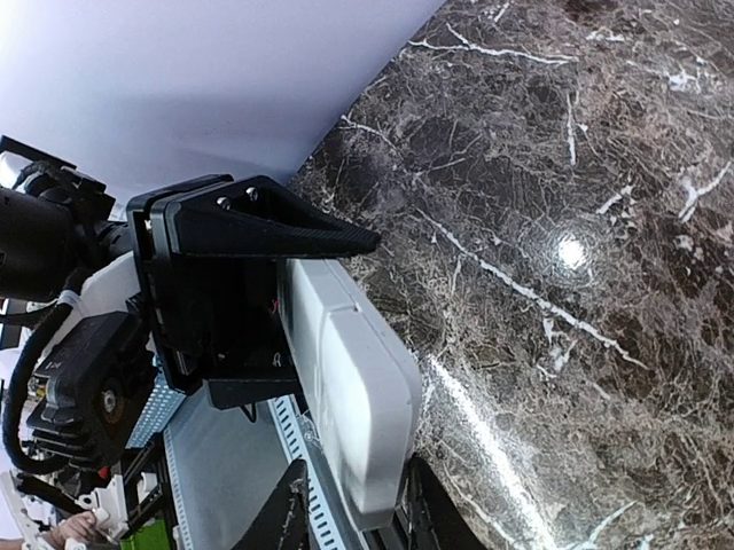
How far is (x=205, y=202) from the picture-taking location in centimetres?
14.5

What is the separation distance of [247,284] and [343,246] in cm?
7.7

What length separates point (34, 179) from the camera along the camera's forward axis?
0.714ft

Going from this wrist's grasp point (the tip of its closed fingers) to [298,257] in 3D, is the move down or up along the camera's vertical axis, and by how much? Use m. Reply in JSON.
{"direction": "up", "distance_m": 0.059}

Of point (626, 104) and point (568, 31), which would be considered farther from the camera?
point (568, 31)

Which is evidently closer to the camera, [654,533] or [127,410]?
[127,410]

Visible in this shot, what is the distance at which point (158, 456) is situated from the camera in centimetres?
70.0

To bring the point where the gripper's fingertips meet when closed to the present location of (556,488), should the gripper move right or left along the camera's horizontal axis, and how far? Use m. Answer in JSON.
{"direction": "right", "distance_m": 0.150}

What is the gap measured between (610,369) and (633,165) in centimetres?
17.0

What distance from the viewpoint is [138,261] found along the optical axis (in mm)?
155

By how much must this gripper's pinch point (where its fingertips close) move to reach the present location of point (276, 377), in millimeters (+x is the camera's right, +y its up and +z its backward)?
(-37, 5, -81)

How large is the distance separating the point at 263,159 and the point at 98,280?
1.726 feet

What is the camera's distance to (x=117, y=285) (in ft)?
0.483

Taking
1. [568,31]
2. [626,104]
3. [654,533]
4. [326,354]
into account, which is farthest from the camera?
[568,31]

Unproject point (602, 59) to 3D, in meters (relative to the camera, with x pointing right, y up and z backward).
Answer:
(0.250, 0.220, -0.303)

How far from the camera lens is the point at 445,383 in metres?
0.337

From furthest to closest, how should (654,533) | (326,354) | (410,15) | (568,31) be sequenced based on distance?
(410,15) → (568,31) → (654,533) → (326,354)

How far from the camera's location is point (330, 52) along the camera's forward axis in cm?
53.7

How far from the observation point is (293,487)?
0.253ft

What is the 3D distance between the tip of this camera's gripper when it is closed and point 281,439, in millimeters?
408

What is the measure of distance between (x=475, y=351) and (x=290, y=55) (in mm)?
486

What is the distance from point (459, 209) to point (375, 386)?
1.089 feet

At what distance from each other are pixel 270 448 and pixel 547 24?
2.070ft

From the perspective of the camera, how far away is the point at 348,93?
59.2cm

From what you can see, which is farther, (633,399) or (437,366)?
(437,366)

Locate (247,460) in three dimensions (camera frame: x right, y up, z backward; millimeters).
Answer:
(-153, -258, -495)

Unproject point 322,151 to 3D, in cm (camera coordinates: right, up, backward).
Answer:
(-5.2, 19.4, -59.3)
